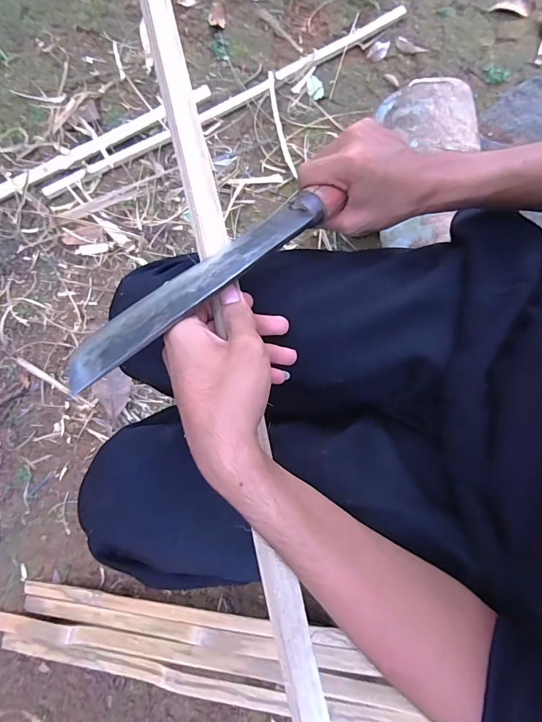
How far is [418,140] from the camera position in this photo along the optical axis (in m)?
0.580

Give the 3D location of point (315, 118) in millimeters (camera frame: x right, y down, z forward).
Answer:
(98, -540, 833)

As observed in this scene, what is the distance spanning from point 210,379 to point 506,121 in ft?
2.525

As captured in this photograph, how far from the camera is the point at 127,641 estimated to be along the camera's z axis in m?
0.650

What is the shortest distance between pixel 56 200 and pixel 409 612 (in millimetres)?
887

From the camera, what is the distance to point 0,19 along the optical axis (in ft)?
2.603

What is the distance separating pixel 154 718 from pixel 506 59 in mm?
1490

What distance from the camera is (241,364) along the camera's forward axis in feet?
0.832

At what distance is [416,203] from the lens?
32.8 cm

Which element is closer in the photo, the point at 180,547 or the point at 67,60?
the point at 180,547

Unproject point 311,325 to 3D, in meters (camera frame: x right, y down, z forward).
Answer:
(0.034, -0.034, 0.333)

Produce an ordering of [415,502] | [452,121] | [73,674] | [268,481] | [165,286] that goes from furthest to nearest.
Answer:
1. [73,674]
2. [452,121]
3. [415,502]
4. [165,286]
5. [268,481]

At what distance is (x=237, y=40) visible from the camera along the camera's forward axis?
839 mm

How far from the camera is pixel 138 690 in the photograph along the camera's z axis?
2.339 feet

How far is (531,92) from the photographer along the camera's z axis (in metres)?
0.679

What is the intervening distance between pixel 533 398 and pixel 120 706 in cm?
81.7

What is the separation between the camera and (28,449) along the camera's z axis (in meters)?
0.757

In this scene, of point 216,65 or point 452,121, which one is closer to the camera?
point 452,121

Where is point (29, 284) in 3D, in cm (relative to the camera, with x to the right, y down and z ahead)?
(-48.4, -16.2, 78.0)

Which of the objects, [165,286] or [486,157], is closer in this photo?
[165,286]

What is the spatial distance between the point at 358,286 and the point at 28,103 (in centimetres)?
86.8

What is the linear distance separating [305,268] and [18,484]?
2.347ft

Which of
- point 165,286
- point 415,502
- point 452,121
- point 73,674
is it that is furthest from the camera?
point 73,674
